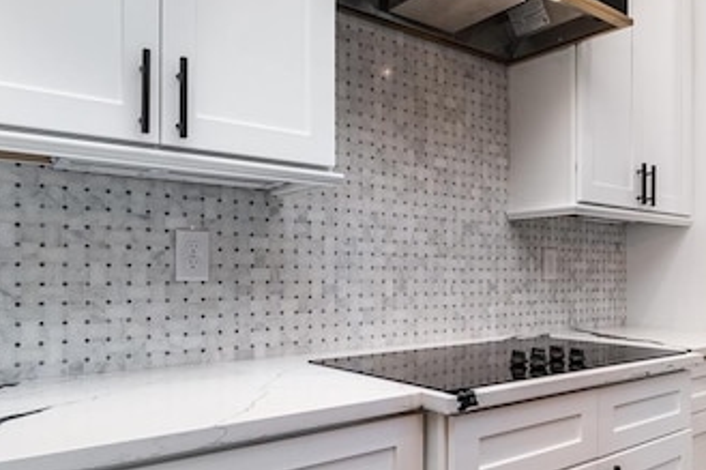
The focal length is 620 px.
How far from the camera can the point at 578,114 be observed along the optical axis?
2.00 meters

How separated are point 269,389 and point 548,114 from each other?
1.39 m

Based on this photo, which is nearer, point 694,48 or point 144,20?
point 144,20

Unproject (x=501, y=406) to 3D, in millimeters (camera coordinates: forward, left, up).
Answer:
(1219, -306, -351)

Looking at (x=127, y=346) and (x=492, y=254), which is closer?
(x=127, y=346)

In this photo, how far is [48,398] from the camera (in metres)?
1.23

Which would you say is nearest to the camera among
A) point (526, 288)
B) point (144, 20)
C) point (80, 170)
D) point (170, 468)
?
point (170, 468)

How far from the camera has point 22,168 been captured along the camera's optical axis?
1.43 m

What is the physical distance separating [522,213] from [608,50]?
65 centimetres

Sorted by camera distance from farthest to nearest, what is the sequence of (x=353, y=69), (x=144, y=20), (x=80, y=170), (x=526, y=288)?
(x=526, y=288) → (x=353, y=69) → (x=80, y=170) → (x=144, y=20)

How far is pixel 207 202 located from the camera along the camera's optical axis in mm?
1638

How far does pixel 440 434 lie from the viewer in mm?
1172

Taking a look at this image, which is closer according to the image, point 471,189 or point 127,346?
point 127,346

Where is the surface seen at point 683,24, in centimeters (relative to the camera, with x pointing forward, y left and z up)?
(239, -136, 86)

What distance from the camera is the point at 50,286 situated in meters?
1.45

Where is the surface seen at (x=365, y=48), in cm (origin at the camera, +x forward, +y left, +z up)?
(190, -5, 56)

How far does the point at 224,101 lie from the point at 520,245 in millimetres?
1320

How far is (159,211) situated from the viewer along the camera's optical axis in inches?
62.1

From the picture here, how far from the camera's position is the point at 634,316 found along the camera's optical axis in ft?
8.53

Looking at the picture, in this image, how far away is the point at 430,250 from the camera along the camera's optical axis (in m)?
2.01

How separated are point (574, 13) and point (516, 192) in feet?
2.10

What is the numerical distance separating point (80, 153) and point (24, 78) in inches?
5.6

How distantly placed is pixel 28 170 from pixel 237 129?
18.0 inches
